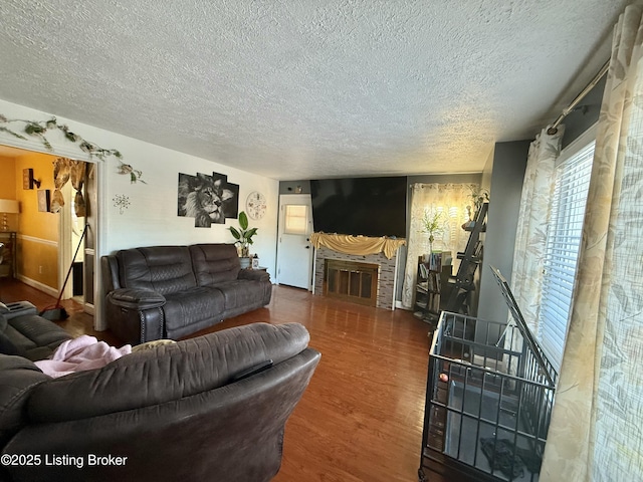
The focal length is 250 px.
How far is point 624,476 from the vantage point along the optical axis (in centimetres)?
75

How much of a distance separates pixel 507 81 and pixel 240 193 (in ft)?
13.8

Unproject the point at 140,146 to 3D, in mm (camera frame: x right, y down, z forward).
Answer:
(-2314, -1211, 3238)

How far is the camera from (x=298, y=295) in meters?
5.01

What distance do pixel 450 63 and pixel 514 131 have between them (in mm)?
1325

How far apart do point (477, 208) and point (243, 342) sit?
3567mm

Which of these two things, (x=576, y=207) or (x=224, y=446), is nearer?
(x=224, y=446)

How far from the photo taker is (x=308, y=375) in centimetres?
114

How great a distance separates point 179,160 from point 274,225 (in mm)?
2441

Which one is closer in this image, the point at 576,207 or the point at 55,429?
the point at 55,429

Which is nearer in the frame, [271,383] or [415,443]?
[271,383]

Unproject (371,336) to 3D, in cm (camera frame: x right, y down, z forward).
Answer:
(64, 123, 324)

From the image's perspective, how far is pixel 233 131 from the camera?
2.61m

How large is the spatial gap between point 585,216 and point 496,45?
2.91 feet

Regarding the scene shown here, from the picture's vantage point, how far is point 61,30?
1.27 metres

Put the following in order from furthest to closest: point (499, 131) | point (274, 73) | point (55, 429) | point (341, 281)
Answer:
point (341, 281) > point (499, 131) > point (274, 73) > point (55, 429)

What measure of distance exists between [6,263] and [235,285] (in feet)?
15.9

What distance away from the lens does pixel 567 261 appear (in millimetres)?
1751

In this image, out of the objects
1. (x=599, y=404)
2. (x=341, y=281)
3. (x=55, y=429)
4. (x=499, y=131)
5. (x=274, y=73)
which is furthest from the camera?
(x=341, y=281)

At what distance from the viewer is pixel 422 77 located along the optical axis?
150 cm

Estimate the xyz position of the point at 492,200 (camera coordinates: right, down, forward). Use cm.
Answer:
(172, -41, 255)

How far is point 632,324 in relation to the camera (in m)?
0.76

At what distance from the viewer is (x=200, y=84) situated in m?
1.72
